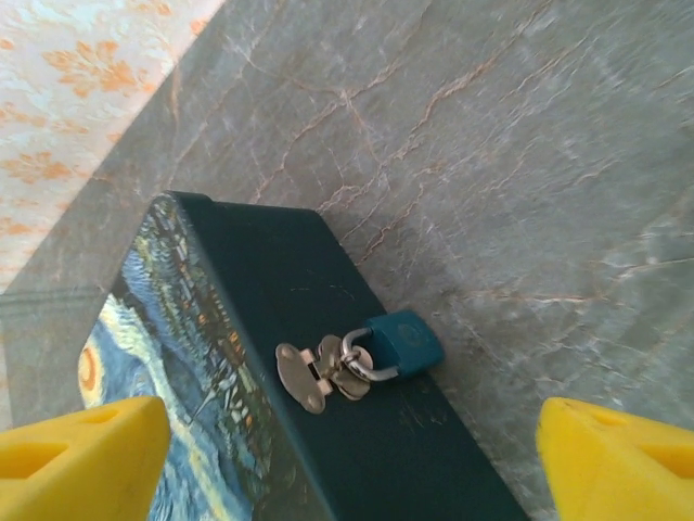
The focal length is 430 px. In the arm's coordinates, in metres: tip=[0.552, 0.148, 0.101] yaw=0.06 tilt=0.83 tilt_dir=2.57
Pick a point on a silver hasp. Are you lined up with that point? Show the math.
Silver hasp: at (315, 376)
Spot straight below the gripper: (494, 354)
Offset right in the picture ≈ -0.033 m
Offset up in the picture ≈ -0.002 m
Picture right, in the arm's axes = (cos(yaw), sin(yaw)) = (cos(0.06), sin(0.06)) = (0.998, 0.060)
Picture up, in the arm's axes = (-sin(yaw), cos(yaw)) = (-0.060, 0.998)
Move = offset right × picture right + offset up × picture up = -0.033 × (0.998, 0.060) + (-0.002) × (-0.060, 0.998) = (-0.033, -0.004) m
New position = tip + move = (0.552, 0.148) + (-0.033, -0.004) = (0.519, 0.144) m
Length of the move = √((-0.033)² + (-0.004)²) = 0.033 m
Lined up (within 0.02 m)? 0.033 ≥ 0.02, so no
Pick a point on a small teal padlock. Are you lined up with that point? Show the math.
Small teal padlock: at (405, 341)
Spot straight below the gripper: (494, 354)
Offset right in the picture ≈ -0.026 m
Offset up in the picture ≈ 0.005 m
Picture right, in the arm's axes = (cos(yaw), sin(yaw)) = (cos(0.06), sin(0.06)) = (0.998, 0.060)
Picture up, in the arm's axes = (-sin(yaw), cos(yaw)) = (-0.060, 0.998)
Move = offset right × picture right + offset up × picture up = -0.026 × (0.998, 0.060) + 0.005 × (-0.060, 0.998) = (-0.026, 0.003) m
New position = tip + move = (0.552, 0.148) + (-0.026, 0.003) = (0.526, 0.151) m
Length of the move = √((-0.026)² + 0.003²) = 0.026 m
Lined up (within 0.02 m)? 0.026 ≥ 0.02, so no
